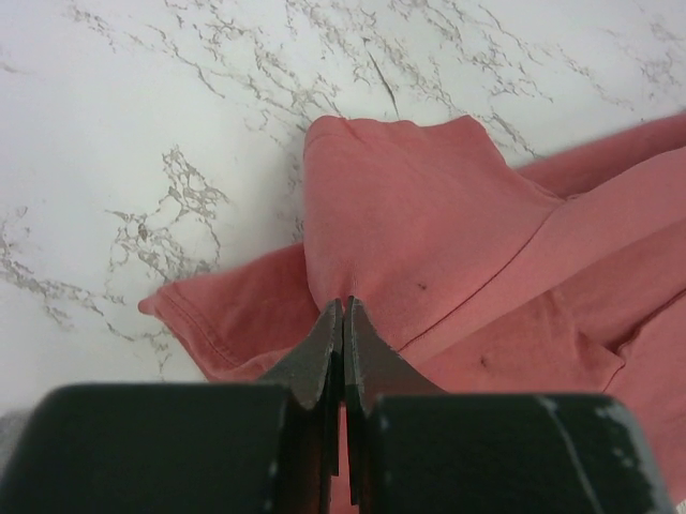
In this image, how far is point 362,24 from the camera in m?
0.307

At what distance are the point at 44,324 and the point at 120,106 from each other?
0.135 metres

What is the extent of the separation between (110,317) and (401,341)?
15.7 centimetres

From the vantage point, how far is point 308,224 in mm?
235

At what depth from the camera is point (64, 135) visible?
24.5cm

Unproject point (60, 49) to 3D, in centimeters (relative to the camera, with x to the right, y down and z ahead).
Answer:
(-17.8, -12.9, 25.7)

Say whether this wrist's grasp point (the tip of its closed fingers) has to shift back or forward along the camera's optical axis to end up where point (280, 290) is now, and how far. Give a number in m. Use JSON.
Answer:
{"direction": "forward", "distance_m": 0.093}

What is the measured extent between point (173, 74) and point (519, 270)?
246 mm

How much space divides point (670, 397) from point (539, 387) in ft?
0.342

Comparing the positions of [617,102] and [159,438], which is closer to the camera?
[159,438]

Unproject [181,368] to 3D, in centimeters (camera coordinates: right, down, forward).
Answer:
(-9.2, 6.0, 22.9)

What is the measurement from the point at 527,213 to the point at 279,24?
0.214 m

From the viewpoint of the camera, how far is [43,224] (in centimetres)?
23.2

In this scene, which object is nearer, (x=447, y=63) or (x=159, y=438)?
(x=159, y=438)

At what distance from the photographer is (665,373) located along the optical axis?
0.286 meters

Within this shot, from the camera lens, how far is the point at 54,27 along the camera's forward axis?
26.0cm

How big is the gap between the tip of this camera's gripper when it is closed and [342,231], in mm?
89

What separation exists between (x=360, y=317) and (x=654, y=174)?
0.860ft

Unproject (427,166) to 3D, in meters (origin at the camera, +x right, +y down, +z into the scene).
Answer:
(0.052, -0.061, 0.280)

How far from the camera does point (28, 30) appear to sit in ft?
0.839

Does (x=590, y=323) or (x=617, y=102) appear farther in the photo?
(x=617, y=102)

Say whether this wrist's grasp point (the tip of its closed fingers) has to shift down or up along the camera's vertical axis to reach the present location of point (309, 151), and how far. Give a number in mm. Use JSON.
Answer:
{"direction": "up", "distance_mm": 84}

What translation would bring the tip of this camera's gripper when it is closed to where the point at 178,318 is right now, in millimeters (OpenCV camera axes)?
(-89, 13, 74)

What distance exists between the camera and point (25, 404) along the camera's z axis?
8.27 inches

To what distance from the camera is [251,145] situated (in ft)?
0.878

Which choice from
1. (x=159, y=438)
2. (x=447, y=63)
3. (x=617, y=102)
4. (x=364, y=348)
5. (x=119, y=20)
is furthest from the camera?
(x=617, y=102)

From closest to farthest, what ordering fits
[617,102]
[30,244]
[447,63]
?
[30,244] < [447,63] < [617,102]
